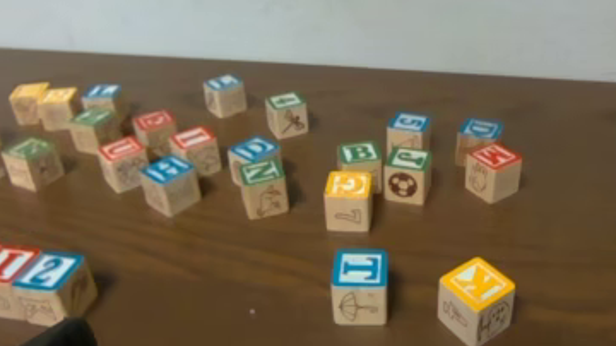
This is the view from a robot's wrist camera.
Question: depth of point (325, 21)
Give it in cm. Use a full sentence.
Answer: Along the camera's viewing axis, point (325, 21) is 61.5 cm out.

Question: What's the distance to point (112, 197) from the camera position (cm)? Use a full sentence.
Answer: Point (112, 197) appears at a camera distance of 44.8 cm.

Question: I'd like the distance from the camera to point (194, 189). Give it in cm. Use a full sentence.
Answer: In this image, the depth of point (194, 189) is roughly 42.5 cm.

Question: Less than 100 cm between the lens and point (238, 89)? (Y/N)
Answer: Y.

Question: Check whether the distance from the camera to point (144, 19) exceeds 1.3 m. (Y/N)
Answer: N.

